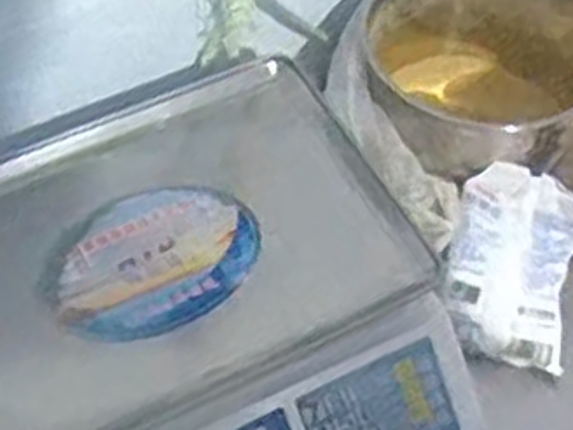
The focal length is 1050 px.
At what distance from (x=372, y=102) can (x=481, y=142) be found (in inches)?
3.54

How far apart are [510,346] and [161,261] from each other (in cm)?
27.2

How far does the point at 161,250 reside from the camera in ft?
2.378

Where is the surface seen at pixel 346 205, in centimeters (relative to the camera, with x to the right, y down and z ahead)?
(4.3, -0.6, 74.7)

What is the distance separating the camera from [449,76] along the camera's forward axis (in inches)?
38.17

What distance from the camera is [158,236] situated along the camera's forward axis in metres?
0.731

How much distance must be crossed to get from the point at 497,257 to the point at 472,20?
0.830 ft

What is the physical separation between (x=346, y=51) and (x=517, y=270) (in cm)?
21.5

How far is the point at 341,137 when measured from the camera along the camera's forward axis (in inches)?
30.68

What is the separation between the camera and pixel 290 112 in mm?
813

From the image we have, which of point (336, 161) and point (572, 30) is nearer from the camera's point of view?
point (336, 161)

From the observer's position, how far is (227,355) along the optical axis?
69.4 cm

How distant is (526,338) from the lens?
0.784 metres

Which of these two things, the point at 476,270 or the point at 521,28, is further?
the point at 521,28

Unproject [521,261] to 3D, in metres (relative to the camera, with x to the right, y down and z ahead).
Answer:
(0.179, 0.035, 0.794)

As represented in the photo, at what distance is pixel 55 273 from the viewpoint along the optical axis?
0.716 metres

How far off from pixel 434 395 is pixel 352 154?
18.4 centimetres

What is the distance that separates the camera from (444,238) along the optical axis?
0.799 metres

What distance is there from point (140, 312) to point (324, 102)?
22.9 cm

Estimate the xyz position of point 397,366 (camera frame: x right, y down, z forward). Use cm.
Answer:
(7.6, 10.3, 70.8)
